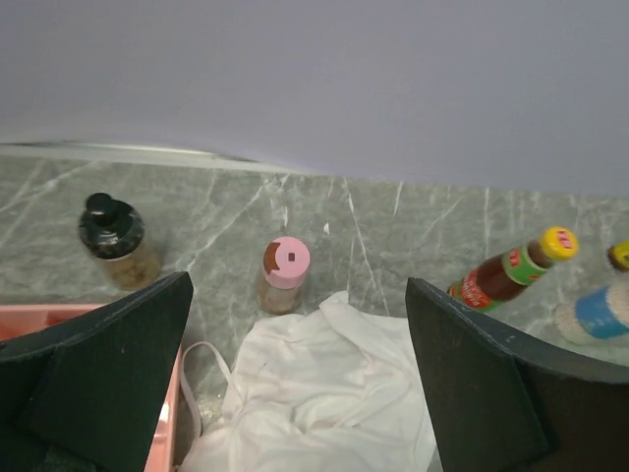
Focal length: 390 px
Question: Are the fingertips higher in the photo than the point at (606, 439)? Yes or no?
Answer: Yes.

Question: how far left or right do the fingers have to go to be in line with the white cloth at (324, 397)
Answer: 1.8 centimetres right.

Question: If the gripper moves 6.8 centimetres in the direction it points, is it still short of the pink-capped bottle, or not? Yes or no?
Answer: Yes.

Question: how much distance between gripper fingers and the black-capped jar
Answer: Approximately 28.6 centimetres.

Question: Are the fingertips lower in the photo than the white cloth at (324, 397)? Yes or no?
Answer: No.

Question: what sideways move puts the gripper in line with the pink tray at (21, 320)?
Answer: 27.2 centimetres left.

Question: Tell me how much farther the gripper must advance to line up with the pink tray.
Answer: Approximately 8.5 centimetres.

